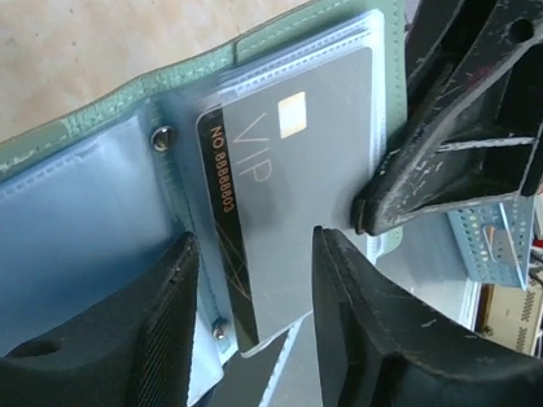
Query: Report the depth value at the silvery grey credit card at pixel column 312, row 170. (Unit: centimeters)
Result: approximately 15.5 centimeters
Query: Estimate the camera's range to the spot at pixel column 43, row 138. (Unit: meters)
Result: approximately 0.109 meters
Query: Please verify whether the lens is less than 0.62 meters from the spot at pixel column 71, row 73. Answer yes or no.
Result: yes
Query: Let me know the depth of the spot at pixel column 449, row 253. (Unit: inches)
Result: approximately 32.8 inches
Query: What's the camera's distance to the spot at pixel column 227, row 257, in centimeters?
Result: approximately 15.1 centimeters
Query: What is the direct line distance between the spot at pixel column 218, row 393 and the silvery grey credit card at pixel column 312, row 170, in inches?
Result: approximately 10.6 inches
